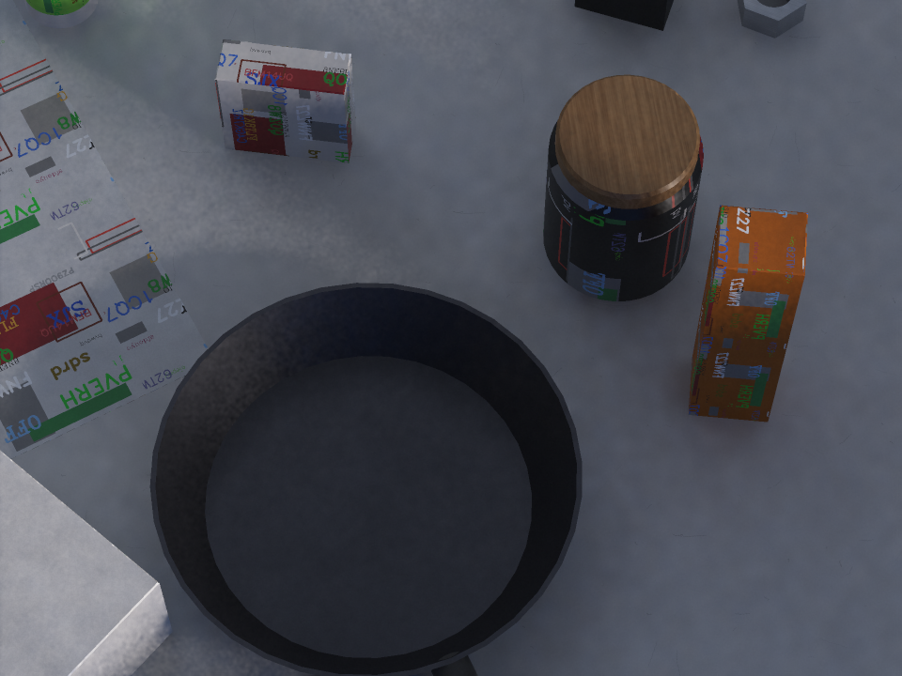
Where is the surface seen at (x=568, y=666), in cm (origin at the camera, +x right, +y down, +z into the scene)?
(6.5, 18.2, 149.7)

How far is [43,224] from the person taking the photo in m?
1.620

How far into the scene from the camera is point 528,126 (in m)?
1.650

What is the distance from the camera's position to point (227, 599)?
149.8 centimetres

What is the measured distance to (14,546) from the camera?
144.6 cm

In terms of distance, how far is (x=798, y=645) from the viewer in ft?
4.928

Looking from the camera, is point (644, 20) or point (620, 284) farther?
point (644, 20)

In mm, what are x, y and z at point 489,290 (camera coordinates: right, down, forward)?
(23, -28, 1600)

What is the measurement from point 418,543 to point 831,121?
374mm

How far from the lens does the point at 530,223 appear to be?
1.620 metres

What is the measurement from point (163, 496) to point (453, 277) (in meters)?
0.228

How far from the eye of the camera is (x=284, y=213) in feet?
5.325

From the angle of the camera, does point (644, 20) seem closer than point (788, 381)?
No

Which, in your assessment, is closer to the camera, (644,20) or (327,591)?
(327,591)

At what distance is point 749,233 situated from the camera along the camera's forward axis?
1.407 m

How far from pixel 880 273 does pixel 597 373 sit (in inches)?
7.17

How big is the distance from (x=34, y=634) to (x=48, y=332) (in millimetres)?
229

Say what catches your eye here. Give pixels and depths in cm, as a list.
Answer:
- jar (622, 188): 148.7 cm
